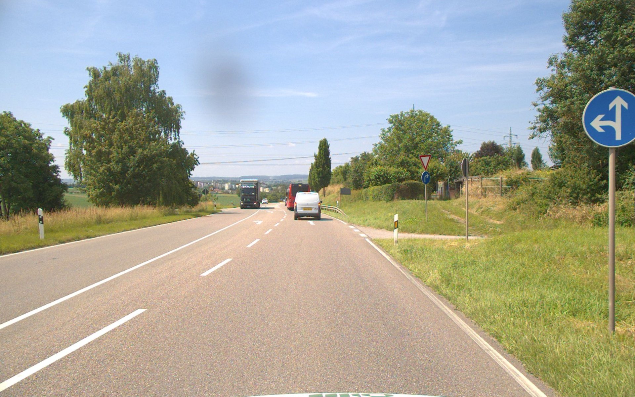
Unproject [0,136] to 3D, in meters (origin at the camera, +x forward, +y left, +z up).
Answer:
(60.60, 36.59, 6.37)

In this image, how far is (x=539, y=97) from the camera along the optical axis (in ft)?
80.8

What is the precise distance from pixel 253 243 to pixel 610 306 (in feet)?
41.4

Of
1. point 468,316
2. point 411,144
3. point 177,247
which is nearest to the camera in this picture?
point 468,316

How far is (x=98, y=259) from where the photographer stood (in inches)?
527

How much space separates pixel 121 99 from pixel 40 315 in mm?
46072

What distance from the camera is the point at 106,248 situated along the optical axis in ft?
54.3

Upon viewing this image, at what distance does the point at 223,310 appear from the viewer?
24.3 feet

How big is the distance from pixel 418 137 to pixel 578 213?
54431 millimetres

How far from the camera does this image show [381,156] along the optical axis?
7814 cm

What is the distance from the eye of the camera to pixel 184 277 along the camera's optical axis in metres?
10.3

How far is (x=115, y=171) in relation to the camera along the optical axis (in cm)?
3957

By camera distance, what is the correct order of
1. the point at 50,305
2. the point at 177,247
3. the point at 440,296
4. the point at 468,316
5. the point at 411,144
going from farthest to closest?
the point at 411,144, the point at 177,247, the point at 440,296, the point at 50,305, the point at 468,316

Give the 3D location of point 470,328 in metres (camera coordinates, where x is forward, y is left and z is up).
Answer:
(6.35, -1.76, -1.51)

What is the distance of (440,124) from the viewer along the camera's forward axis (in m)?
75.8

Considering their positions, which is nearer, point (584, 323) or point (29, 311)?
point (584, 323)

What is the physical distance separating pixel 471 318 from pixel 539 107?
69.1ft

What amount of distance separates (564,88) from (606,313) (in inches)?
787

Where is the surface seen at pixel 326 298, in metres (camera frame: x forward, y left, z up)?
(8.36, -0.07, -1.54)

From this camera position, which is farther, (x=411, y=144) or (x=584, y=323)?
(x=411, y=144)

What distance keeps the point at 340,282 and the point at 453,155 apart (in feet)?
189

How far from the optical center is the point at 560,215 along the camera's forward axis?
21.1 metres
